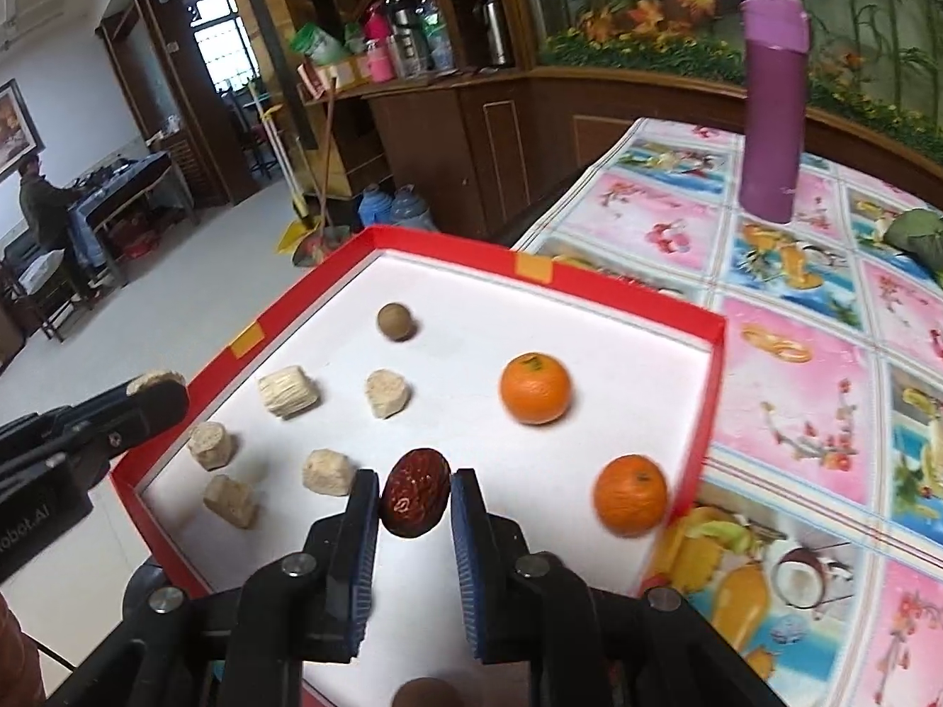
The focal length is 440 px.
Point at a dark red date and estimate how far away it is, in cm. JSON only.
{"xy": [415, 501], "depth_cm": 11.6}
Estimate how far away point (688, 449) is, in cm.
17.7
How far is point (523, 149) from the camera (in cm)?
132.5
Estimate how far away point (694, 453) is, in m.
0.163
